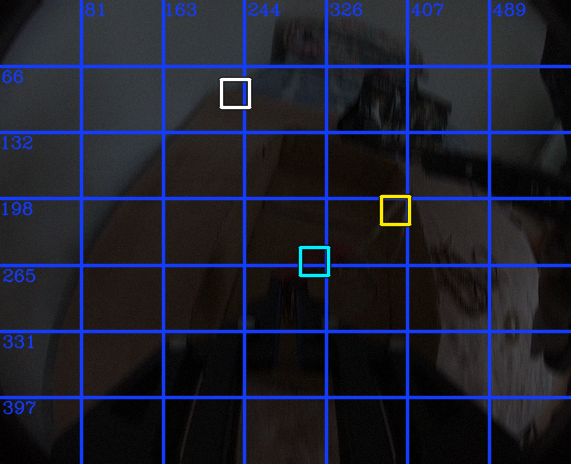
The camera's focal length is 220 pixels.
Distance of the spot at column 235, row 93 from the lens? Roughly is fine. 43 cm
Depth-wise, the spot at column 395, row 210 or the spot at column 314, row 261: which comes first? The spot at column 314, row 261
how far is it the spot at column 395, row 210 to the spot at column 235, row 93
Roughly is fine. 42 cm
